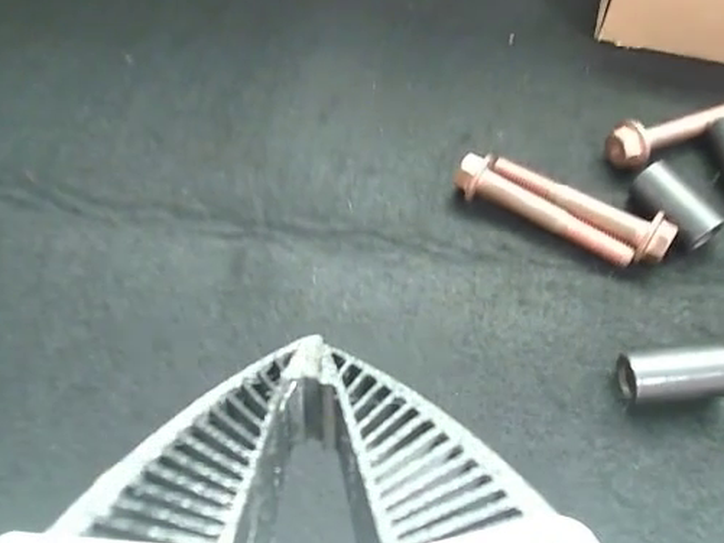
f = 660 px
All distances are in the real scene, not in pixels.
Prompt: Compute the norm of the vector from the spot at pixel (473, 250) to the spot at pixel (122, 315).
Response: My estimate is 0.136 meters.

Prompt: Between the spot at pixel (473, 250) and the spot at pixel (386, 77), which is further from where the shot was taken?
Response: Farther: the spot at pixel (386, 77)

Prompt: How far is the spot at pixel (155, 506) from where the picture was taken?
Response: It's about 0.086 meters away.

Prompt: Is the spot at pixel (125, 243) or is the spot at pixel (471, 524) the farther one from the camera?
Response: Looks like the spot at pixel (125, 243).

Prompt: What depth would a depth sensor at the camera report for the spot at pixel (360, 355)?
Response: 0.240 meters from the camera.

Prompt: Depth to the spot at pixel (122, 315), please.
Response: About 0.249 meters from the camera.

